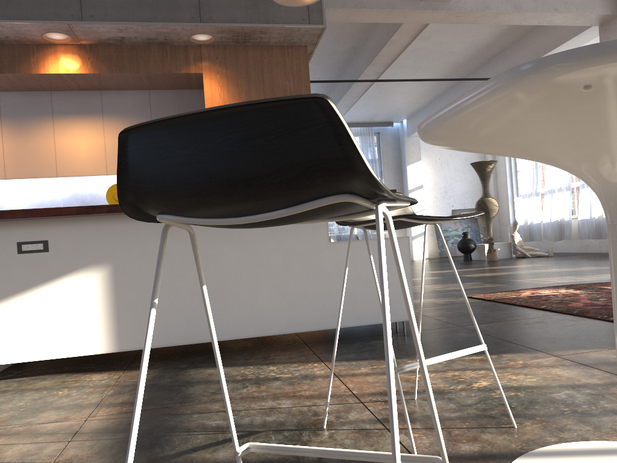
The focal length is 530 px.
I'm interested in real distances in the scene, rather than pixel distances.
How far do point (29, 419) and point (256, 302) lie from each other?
4.49ft

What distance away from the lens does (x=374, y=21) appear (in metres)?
6.62

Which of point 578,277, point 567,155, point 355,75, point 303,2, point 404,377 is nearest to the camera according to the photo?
point 567,155

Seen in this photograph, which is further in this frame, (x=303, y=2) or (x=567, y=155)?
(x=303, y=2)

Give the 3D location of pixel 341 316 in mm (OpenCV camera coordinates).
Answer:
(69, 466, 3406)

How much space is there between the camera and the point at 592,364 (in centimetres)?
248

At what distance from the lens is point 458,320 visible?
4.03 metres

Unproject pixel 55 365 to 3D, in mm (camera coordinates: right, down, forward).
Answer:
(-1771, 783, 3432)

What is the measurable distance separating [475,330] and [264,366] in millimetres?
1476

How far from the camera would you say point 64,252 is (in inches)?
121

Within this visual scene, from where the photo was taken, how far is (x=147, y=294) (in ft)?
10.4

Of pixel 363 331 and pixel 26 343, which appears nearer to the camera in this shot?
pixel 26 343

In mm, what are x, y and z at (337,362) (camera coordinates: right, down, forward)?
(33, 651, 2908)

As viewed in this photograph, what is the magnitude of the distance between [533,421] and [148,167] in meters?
1.59

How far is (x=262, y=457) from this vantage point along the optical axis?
166cm

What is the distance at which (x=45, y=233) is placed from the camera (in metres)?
3.05

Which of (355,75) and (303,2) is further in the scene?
(355,75)

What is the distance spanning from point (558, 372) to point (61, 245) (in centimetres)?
272

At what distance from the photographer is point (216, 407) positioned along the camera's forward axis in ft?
7.32

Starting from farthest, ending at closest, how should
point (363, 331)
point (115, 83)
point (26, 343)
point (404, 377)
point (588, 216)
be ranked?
point (588, 216)
point (115, 83)
point (363, 331)
point (26, 343)
point (404, 377)

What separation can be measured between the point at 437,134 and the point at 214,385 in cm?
180

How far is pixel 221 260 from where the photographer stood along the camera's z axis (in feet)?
10.7

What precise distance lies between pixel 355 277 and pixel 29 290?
1915 millimetres
